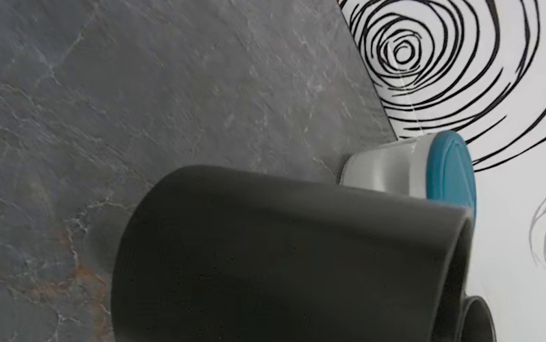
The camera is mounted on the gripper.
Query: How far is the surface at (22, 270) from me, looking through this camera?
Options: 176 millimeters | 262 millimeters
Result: 176 millimeters
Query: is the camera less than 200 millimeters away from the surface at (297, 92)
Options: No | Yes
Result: No
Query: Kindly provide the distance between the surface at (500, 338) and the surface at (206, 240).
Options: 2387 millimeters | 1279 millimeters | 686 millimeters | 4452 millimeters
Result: 686 millimeters
